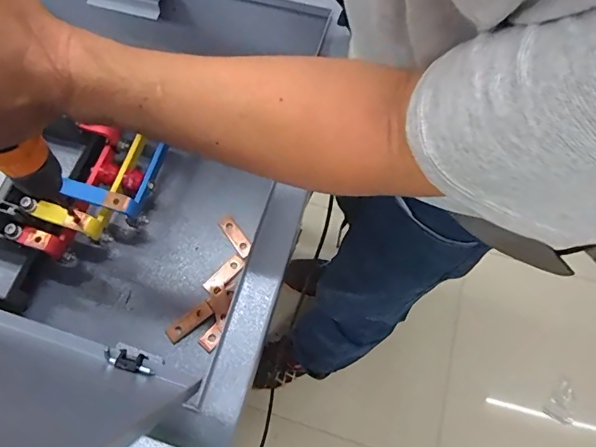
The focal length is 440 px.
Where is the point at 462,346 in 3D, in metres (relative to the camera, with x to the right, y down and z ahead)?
(0.461, 0.357, 1.322)

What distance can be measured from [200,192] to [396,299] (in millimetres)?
305

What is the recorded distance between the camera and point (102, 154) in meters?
0.53

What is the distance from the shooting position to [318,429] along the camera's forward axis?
122.1cm

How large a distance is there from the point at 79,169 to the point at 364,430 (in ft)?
3.38

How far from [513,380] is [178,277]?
1.08m

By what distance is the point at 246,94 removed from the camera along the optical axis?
258 millimetres

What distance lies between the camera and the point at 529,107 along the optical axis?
0.18m

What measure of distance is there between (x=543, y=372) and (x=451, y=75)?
1.26 metres

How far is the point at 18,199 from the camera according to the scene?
1.487 ft

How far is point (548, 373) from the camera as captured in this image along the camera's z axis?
1.25m

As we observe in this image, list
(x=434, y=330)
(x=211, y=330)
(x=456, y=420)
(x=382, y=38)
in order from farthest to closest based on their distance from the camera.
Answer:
1. (x=434, y=330)
2. (x=456, y=420)
3. (x=211, y=330)
4. (x=382, y=38)

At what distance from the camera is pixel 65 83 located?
0.23m

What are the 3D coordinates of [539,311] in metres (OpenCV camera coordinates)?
(0.676, 0.255, 1.344)

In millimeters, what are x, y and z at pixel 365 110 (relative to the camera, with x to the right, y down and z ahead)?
(38, -67, 270)

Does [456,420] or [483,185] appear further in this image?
[456,420]

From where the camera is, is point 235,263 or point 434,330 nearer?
point 235,263

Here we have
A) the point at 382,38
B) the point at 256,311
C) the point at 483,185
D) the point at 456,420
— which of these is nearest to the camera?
the point at 483,185

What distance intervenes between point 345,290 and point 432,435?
71.5 cm

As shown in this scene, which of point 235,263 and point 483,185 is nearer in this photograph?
point 483,185

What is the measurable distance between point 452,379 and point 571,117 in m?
1.21

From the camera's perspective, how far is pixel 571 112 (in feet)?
0.54

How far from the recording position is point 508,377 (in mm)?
1261
